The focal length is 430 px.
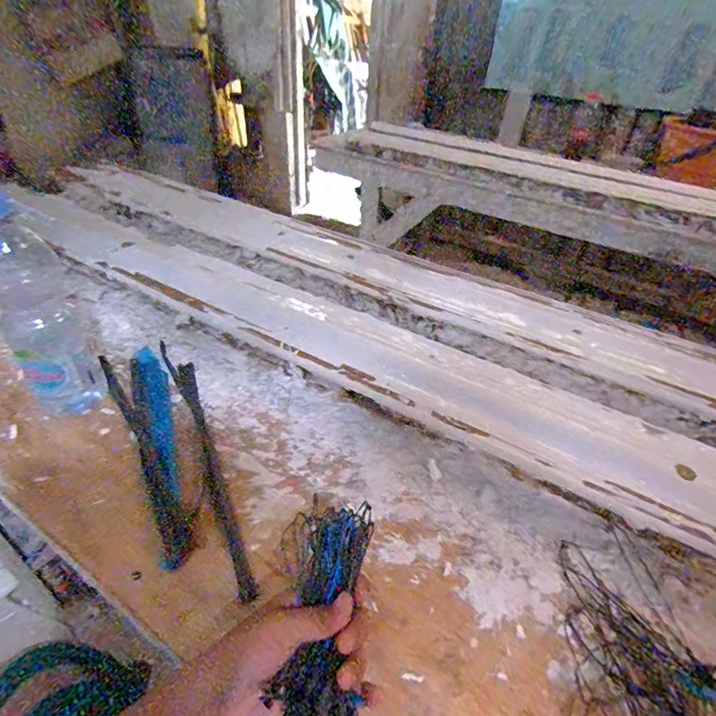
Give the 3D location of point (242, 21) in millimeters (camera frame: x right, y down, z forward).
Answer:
(-611, -1782, 2280)

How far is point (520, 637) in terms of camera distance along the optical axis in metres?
0.337

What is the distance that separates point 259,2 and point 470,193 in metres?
1.812

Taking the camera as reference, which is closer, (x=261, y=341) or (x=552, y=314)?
(x=261, y=341)

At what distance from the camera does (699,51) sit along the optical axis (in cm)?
166.2

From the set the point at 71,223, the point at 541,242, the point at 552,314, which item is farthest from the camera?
the point at 541,242

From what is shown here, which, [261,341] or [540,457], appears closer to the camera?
[540,457]

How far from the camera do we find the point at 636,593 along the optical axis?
36.2 cm

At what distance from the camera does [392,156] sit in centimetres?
149.1

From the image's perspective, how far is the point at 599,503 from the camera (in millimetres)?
393

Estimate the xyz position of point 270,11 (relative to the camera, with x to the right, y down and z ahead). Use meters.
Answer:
(-0.466, -1.846, 2.298)

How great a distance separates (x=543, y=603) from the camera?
35.6 cm

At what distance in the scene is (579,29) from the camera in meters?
1.825

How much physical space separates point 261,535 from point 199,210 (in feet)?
2.671

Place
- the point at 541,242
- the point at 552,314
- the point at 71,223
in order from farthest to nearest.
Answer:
the point at 541,242 > the point at 71,223 > the point at 552,314

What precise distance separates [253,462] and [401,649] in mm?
220

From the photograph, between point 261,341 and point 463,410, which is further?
point 261,341

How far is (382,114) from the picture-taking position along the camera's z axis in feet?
6.638

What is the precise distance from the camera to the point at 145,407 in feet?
1.639

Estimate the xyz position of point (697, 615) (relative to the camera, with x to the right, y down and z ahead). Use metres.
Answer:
(0.277, 0.210, 0.352)

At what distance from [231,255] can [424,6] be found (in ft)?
5.888

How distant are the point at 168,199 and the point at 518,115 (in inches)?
67.93

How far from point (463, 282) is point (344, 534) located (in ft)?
1.567
